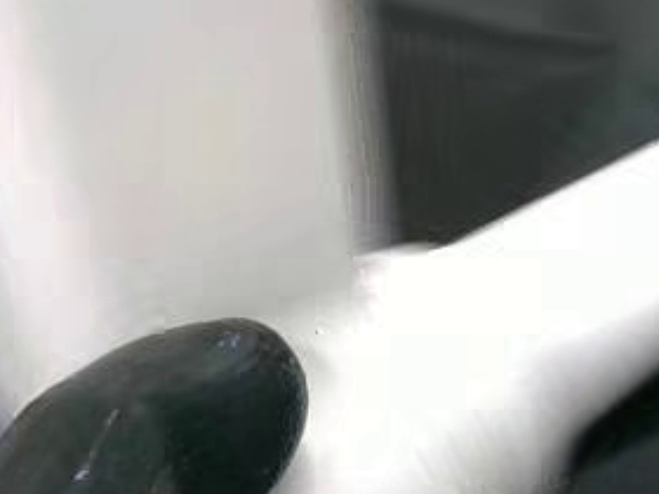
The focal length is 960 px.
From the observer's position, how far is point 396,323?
0.399 ft

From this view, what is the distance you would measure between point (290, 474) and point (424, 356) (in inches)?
1.01

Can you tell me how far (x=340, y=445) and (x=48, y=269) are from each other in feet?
0.12

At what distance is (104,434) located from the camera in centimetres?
7.0

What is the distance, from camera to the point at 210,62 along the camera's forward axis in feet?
0.30

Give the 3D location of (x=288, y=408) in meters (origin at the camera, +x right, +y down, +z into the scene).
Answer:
(-0.004, 0.015, 0.091)

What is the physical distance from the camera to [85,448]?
0.07 m

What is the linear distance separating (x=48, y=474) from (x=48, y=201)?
0.104ft

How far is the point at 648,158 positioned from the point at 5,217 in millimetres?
125

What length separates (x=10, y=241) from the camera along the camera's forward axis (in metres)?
0.09

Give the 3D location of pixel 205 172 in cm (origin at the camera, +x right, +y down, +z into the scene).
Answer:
(-1.1, -0.7, 9.5)

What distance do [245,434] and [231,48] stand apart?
3.5cm

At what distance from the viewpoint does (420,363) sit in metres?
0.12

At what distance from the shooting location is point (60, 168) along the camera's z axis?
8.9cm

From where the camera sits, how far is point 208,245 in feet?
0.33

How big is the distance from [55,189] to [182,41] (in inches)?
0.68

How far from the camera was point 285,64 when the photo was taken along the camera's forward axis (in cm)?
9.7

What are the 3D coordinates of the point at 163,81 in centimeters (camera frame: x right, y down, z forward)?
(-1.4, -1.5, 8.9)
